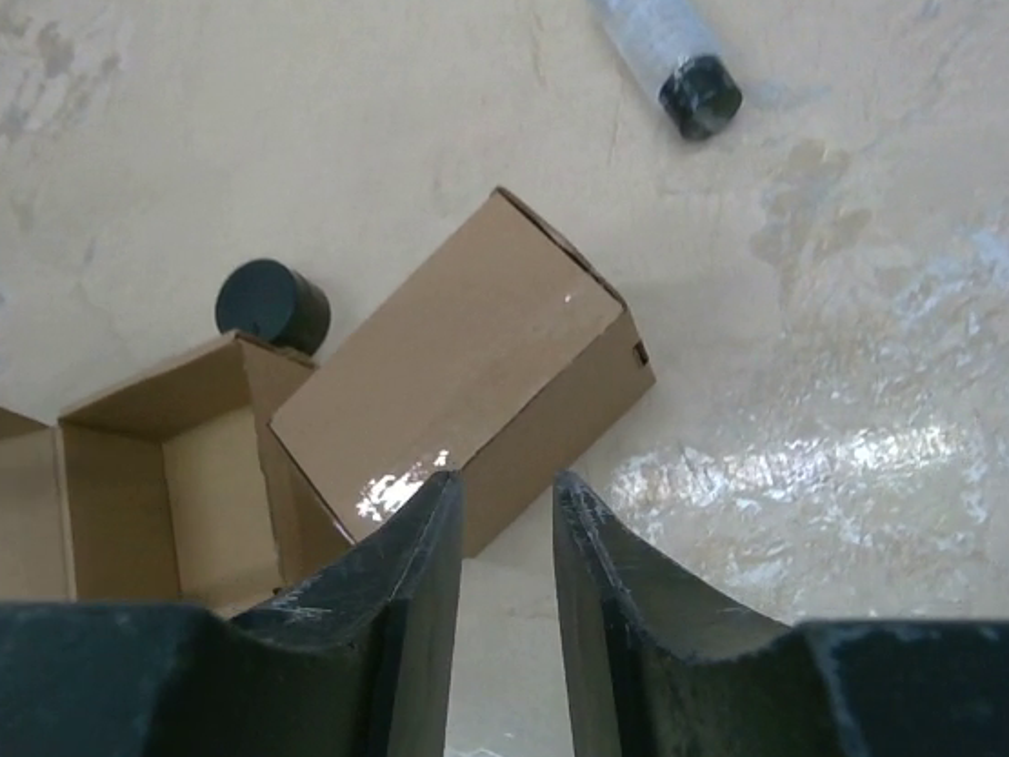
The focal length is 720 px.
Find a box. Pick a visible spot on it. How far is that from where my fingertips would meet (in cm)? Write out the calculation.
Where the fingertips would meet: pixel (504, 488), depth: about 14.9 cm
Box: pixel (502, 359), depth: about 21.5 cm
Ahead = object depth - fingertip depth = 21.5 - 14.9 = 6.6 cm
Right of the fingertips: about -0.1 cm
Down from the fingertips: about -3.1 cm
Total distance = sqrt(ahead^2 + right^2 + down^2) = sqrt(6.6^2 + (-0.1)^2 + (-3.1)^2) = 7.3 cm
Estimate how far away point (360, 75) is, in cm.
38.7
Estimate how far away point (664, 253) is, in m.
0.315
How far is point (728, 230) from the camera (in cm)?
30.9
